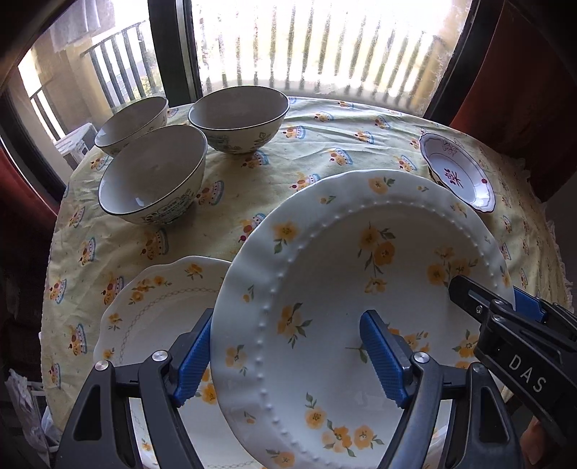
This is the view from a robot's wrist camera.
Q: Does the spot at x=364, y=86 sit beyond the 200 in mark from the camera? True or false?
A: false
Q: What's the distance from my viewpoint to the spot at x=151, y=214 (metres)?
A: around 0.162 m
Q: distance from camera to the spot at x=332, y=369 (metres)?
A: around 0.113 m
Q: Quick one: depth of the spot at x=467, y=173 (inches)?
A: around 11.9 in
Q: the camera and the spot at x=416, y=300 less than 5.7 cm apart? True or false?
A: false
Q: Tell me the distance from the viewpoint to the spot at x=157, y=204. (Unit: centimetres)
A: around 15.2 cm
